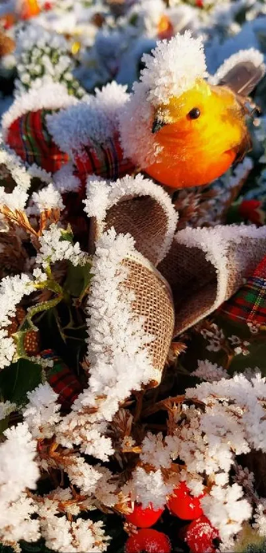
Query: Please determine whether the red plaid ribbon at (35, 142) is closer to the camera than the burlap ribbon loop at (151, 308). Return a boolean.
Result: false
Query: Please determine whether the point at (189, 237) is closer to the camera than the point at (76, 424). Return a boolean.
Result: false
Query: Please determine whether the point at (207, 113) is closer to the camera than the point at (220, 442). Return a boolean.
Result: false
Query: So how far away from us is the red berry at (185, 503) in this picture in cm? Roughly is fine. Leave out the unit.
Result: 28
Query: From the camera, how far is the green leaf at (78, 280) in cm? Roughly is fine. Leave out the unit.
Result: 30
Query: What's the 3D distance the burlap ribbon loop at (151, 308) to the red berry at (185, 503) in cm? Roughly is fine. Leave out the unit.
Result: 8
